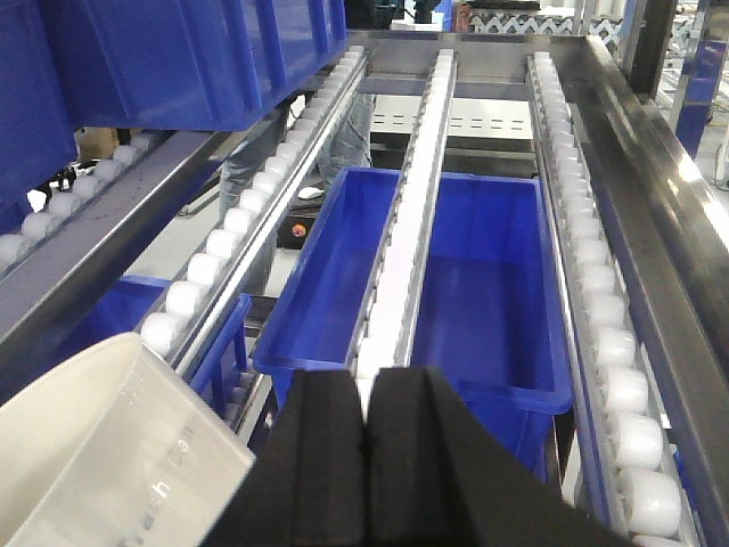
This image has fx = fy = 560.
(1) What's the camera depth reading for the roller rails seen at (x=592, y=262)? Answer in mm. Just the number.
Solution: 441
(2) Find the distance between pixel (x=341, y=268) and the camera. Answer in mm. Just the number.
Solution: 977
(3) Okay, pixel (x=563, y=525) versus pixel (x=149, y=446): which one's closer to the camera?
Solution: pixel (x=563, y=525)
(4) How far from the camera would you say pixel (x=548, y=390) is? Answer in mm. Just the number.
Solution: 652
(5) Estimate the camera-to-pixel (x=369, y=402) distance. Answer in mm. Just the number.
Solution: 105
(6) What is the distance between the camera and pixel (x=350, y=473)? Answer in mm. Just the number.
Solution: 85
